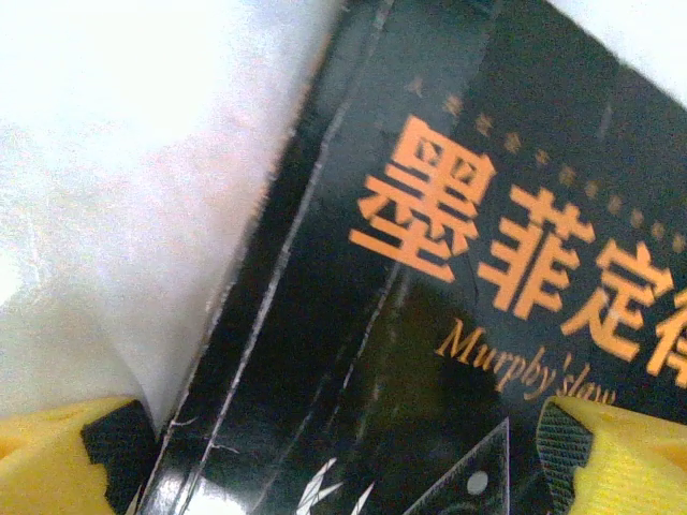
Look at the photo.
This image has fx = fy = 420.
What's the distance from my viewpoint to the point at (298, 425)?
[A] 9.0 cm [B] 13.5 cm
A
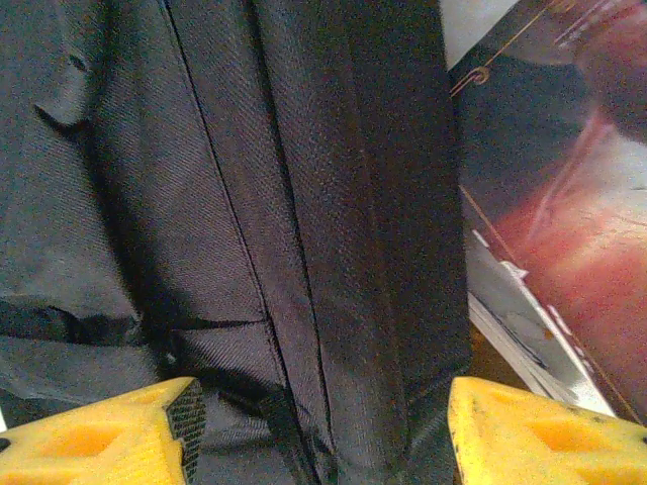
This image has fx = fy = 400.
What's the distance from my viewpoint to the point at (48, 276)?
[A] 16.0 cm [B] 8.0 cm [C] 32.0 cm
A
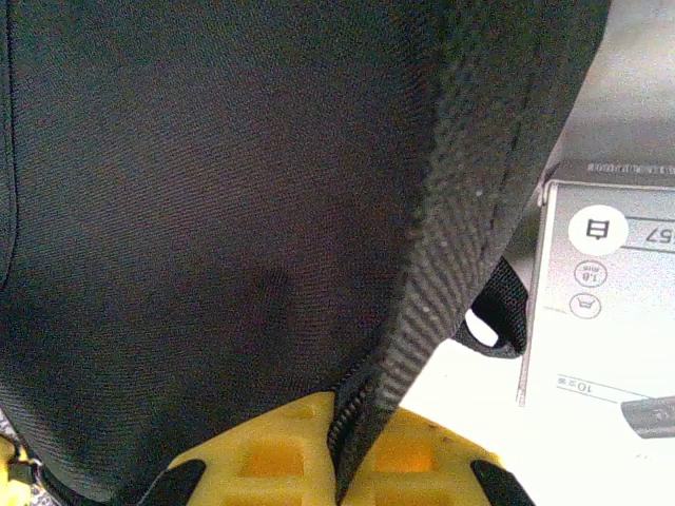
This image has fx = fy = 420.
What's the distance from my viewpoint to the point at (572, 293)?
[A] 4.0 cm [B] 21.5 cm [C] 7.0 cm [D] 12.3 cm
D
